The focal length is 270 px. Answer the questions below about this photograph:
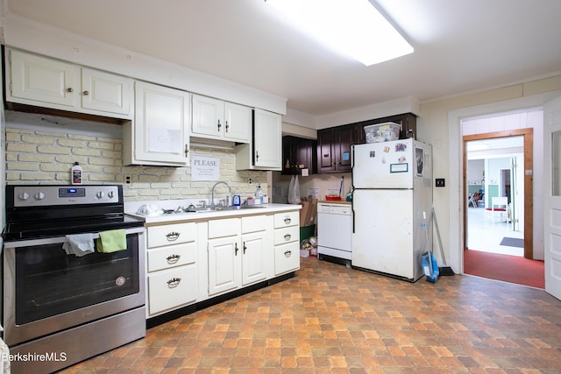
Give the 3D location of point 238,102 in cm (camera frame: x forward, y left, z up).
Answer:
(320, 49, 99)

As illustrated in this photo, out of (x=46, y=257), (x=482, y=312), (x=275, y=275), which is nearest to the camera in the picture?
(x=46, y=257)

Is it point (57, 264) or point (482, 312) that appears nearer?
point (57, 264)

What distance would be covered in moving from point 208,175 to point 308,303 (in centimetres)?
181

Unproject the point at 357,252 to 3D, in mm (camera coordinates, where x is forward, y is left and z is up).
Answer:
(3730, -1052, -901)

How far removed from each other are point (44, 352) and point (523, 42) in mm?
4195

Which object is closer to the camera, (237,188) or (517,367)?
(517,367)

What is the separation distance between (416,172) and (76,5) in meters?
3.52

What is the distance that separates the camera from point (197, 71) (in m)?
2.80

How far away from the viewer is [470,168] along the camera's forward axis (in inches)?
465

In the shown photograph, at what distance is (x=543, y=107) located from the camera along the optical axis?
3.03 m

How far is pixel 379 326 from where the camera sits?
2.23 metres

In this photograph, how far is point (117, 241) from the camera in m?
1.92

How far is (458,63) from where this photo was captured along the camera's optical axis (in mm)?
2660

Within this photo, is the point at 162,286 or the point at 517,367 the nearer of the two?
the point at 517,367

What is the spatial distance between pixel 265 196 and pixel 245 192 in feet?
1.02

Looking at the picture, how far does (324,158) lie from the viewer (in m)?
4.64

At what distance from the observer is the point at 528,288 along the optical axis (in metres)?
3.03

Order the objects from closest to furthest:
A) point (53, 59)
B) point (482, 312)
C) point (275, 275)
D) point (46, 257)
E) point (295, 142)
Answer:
point (46, 257), point (53, 59), point (482, 312), point (275, 275), point (295, 142)

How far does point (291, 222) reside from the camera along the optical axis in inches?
133

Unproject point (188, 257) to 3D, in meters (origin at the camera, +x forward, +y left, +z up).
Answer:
(2.44, 0.82, -0.63)

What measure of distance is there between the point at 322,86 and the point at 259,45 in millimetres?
1159

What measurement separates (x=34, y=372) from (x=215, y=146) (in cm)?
240
